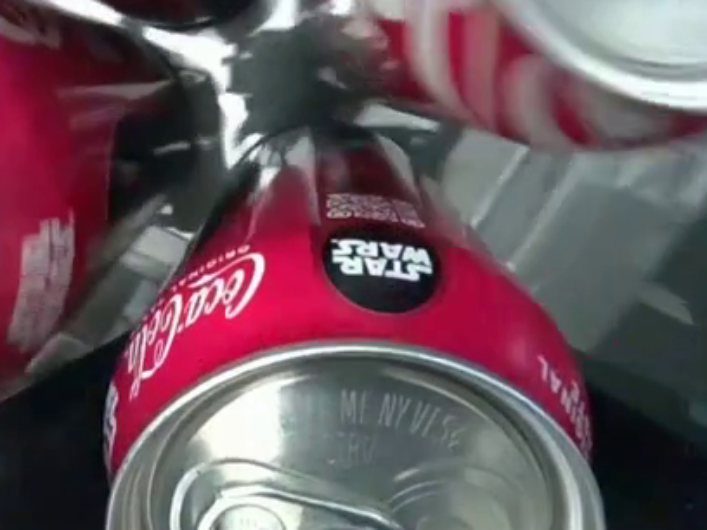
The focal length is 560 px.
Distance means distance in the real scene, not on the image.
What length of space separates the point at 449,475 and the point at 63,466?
0.045m

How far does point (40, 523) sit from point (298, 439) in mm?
33

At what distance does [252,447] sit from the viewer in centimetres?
5.2

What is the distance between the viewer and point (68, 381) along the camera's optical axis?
0.075 m

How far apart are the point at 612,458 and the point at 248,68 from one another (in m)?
0.133

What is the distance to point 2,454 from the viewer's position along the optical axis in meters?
0.055

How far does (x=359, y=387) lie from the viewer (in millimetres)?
52

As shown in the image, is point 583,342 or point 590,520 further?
point 583,342

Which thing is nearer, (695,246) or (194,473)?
(194,473)

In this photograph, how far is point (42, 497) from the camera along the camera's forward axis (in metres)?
0.059

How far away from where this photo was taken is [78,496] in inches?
2.67

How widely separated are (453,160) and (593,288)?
6.9 cm

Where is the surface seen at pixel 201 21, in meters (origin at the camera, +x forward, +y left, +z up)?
(0.156, 0.044, 0.070)

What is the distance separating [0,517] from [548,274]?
0.592ft

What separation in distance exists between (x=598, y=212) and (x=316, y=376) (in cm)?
16.9

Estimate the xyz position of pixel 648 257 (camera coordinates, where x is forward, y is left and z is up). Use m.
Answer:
(0.203, -0.099, 0.003)

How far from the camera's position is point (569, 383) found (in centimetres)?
6.5

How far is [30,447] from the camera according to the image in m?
0.058

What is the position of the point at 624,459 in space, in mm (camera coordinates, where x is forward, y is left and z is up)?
(79, -36, -26)

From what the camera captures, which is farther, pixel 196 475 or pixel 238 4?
pixel 238 4

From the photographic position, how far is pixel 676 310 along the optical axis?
211mm

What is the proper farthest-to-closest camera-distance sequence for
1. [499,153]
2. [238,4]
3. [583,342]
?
1. [583,342]
2. [499,153]
3. [238,4]

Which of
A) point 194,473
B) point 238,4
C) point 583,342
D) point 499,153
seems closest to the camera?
point 194,473
